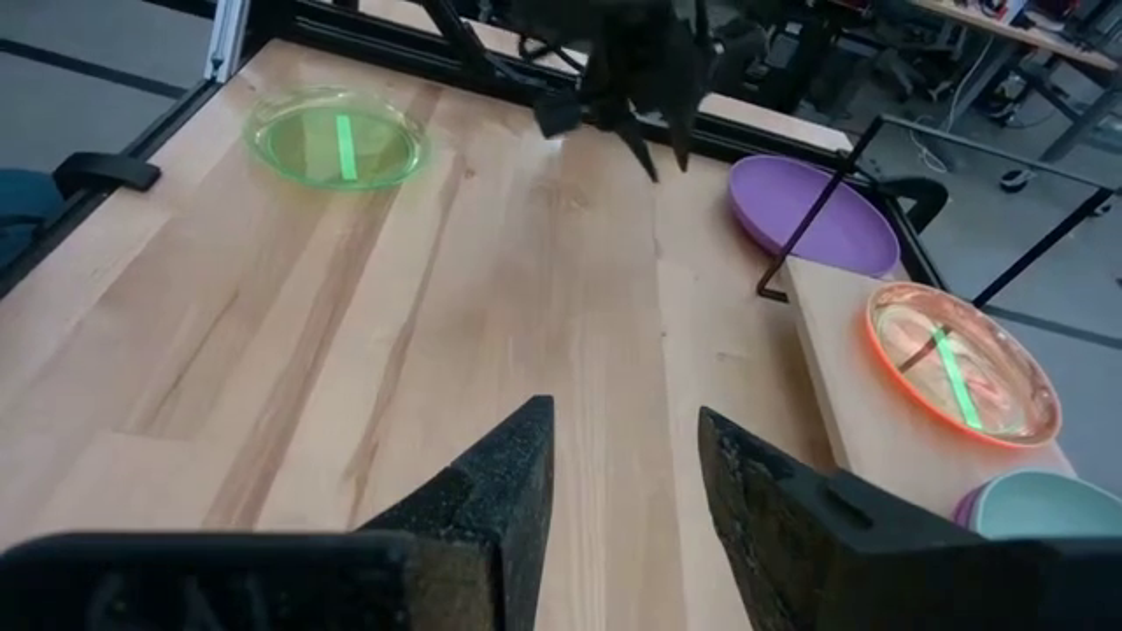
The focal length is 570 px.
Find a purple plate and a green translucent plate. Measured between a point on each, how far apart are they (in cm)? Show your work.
Purple plate: pixel (777, 184), depth ≈ 64.3 cm
Green translucent plate: pixel (328, 134), depth ≈ 51.3 cm
Difference in the image plane ≈ 45.6 cm
Depth difference = 64.3 - 51.3 = 13.0 cm
Distance = √(difference in the image plane² + depth difference²) = √(45.6² + 13.0²) = 47.4 cm
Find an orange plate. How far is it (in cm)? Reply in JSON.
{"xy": [956, 360], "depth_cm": 43.7}
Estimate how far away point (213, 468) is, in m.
0.297
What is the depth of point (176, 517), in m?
0.277
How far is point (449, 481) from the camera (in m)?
0.072
